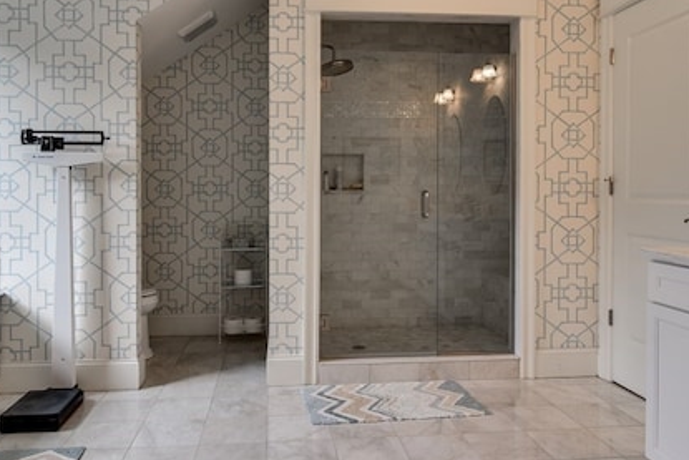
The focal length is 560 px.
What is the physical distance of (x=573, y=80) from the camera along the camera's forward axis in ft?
11.2

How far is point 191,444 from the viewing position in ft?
8.42

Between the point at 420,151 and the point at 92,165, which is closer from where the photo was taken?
the point at 92,165

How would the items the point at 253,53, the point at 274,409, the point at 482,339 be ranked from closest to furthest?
1. the point at 274,409
2. the point at 482,339
3. the point at 253,53

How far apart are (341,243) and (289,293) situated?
673 mm

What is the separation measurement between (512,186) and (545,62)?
0.79 m

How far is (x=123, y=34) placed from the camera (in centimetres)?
318

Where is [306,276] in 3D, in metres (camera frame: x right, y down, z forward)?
(-0.22, 0.27, 3.33)

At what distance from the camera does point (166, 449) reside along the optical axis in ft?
8.26

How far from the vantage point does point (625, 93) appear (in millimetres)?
3188

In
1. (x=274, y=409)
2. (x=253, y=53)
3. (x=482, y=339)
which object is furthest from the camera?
(x=253, y=53)

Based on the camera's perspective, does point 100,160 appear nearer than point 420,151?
Yes

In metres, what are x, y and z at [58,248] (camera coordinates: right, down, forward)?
(-1.54, 0.10, 3.06)

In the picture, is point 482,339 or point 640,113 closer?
point 640,113

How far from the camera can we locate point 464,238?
153 inches

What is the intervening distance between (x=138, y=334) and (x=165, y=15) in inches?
75.3

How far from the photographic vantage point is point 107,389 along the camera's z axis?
327 centimetres

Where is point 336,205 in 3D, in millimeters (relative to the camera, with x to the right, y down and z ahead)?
(-56, -172, 3817)

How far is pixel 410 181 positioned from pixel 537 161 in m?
0.88

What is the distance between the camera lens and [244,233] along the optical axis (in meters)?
4.57

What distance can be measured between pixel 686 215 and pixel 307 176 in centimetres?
198

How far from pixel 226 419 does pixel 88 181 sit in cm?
153

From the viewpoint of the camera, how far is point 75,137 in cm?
318
